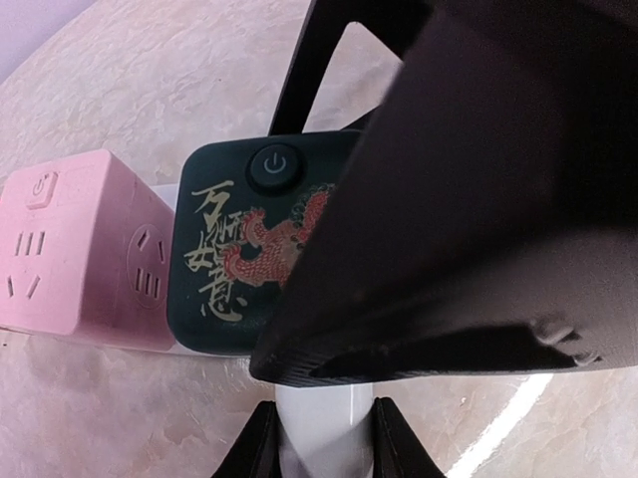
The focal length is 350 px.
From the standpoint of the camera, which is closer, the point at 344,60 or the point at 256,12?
the point at 344,60

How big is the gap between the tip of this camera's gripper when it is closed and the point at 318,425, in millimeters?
16

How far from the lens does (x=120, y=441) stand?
0.470ft

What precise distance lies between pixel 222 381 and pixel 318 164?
0.12 metres

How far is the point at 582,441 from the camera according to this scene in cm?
12.2

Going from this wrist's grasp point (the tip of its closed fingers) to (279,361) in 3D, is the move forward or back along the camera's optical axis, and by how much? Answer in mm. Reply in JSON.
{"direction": "back", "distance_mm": 40}

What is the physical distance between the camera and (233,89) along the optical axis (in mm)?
218

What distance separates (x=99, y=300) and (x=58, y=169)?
0.05m

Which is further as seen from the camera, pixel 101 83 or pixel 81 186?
pixel 101 83

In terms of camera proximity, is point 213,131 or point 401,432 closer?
point 401,432

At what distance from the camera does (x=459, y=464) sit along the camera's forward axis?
0.13m

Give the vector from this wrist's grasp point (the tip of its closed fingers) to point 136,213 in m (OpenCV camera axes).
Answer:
(-0.063, -0.059, 0.013)

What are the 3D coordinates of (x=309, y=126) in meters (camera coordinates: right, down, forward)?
(-0.006, -0.066, 0.199)

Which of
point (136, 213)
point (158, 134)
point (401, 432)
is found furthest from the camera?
point (158, 134)

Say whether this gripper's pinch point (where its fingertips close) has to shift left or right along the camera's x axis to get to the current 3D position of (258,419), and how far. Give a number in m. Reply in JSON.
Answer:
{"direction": "left", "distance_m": 0.017}

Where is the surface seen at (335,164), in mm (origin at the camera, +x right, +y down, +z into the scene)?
(3, -17, 79)

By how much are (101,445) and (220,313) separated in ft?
0.50

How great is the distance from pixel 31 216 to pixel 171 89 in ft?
0.56

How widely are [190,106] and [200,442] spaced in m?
0.20

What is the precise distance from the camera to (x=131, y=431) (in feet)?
0.48

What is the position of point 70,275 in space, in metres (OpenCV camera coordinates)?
(-0.070, 0.010, 0.081)

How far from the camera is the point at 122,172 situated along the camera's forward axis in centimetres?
10.0

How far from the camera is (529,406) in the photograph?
0.13 metres

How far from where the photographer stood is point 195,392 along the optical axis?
15.1cm

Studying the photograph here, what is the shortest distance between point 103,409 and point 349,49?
274mm

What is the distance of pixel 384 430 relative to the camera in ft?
0.25

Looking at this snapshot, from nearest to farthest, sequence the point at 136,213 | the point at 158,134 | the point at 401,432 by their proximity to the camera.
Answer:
the point at 401,432 < the point at 136,213 < the point at 158,134
